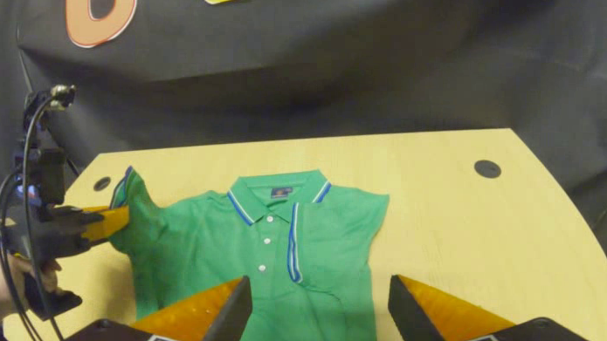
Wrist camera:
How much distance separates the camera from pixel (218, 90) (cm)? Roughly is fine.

57 centimeters

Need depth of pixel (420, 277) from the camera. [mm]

305 millimeters

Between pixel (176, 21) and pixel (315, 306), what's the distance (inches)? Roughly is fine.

24 inches

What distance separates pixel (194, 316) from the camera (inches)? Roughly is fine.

4 inches

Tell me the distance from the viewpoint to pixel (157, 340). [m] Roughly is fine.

0.07 meters

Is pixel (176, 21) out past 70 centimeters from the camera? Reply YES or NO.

NO

